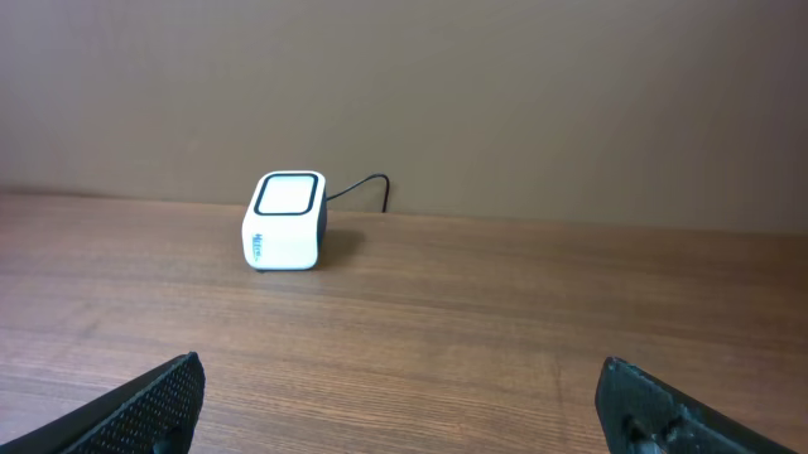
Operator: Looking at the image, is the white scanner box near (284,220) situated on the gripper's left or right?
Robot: left
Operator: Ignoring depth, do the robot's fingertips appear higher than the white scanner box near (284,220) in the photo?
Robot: no
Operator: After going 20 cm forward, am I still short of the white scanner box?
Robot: yes
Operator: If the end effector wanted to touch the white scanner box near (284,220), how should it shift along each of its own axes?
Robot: left 13.8 cm / down 12.2 cm / forward 36.7 cm
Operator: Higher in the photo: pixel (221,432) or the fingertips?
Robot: the fingertips
